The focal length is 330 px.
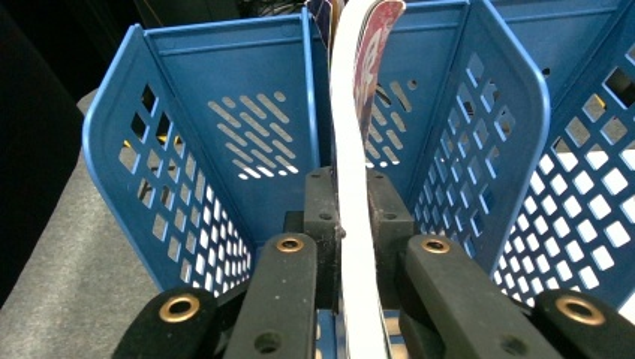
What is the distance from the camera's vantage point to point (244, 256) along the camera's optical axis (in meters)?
0.32

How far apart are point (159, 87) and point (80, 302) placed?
111.7 cm

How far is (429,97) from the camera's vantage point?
0.21 metres

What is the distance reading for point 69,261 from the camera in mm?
1065

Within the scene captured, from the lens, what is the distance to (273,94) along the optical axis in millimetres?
200

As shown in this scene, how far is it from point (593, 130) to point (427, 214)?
0.383 feet

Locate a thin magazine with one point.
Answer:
(352, 186)

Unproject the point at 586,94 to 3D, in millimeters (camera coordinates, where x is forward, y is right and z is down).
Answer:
(194, 162, -51)

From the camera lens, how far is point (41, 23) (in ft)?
3.45

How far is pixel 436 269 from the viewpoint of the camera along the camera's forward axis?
0.213ft

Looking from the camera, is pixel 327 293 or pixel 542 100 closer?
pixel 327 293

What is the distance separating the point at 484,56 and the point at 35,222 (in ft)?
4.14

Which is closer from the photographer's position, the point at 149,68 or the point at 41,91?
the point at 149,68

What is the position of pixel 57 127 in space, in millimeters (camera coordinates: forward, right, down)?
(1074, -865, -173)

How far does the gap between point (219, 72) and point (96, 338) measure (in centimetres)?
106.7

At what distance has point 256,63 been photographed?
0.18 m

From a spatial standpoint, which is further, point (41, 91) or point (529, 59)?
point (41, 91)

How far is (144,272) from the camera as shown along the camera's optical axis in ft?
3.39
